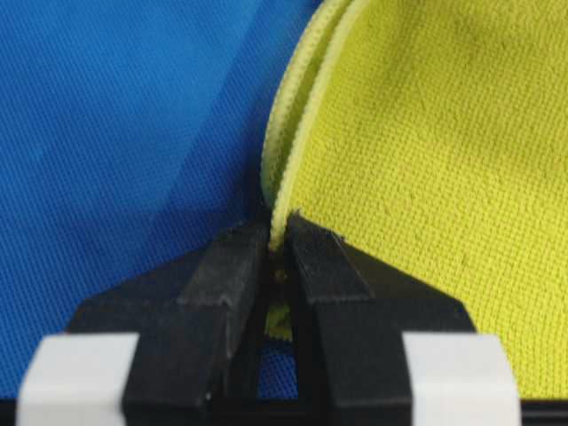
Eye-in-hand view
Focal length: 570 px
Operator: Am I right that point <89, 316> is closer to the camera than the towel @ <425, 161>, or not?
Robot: yes
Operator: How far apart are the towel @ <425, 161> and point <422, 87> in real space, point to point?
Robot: 2.0 cm
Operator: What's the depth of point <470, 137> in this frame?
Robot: 14.6 cm
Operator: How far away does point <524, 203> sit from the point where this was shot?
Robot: 14.2 cm
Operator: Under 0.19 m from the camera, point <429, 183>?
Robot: yes
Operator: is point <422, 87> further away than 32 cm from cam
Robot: no
